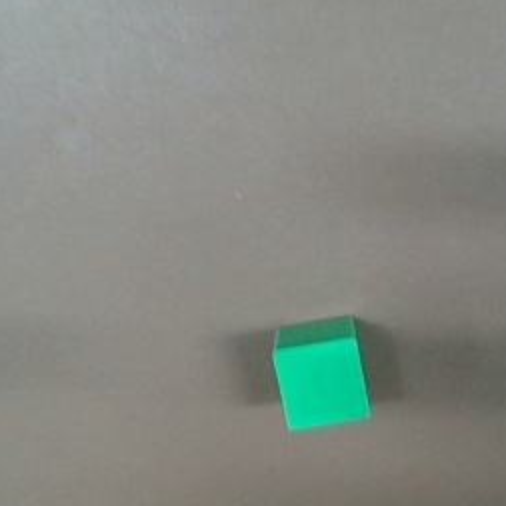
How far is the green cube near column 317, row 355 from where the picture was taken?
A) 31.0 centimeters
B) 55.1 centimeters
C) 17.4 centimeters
A
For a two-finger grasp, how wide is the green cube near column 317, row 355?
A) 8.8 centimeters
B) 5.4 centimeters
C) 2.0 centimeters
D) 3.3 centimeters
D
